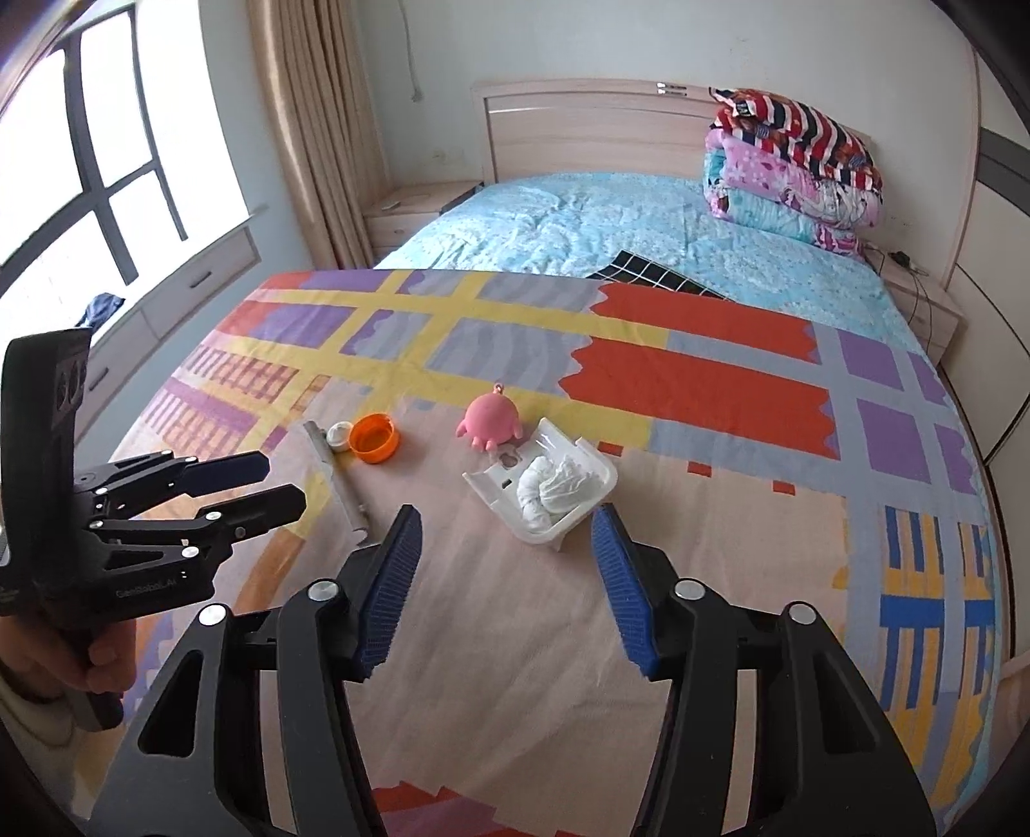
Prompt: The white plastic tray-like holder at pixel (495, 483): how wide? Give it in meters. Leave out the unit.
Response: 0.054

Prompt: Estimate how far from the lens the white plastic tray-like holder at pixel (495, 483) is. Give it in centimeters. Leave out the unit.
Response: 20.1

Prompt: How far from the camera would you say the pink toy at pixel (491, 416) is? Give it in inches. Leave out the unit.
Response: 8.2

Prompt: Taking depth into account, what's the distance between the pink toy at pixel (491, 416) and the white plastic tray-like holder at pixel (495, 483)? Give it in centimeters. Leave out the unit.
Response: 3.5

